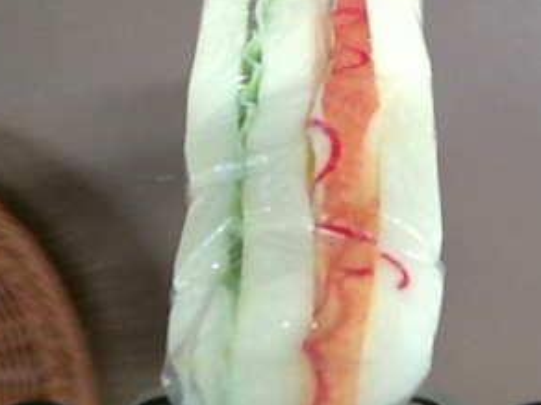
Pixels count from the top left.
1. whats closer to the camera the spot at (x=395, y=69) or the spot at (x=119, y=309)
spot at (x=395, y=69)
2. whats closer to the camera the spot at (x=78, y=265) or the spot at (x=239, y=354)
spot at (x=239, y=354)
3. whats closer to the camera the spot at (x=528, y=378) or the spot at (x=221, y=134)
spot at (x=221, y=134)
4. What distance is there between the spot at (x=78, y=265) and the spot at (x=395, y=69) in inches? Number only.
12.4
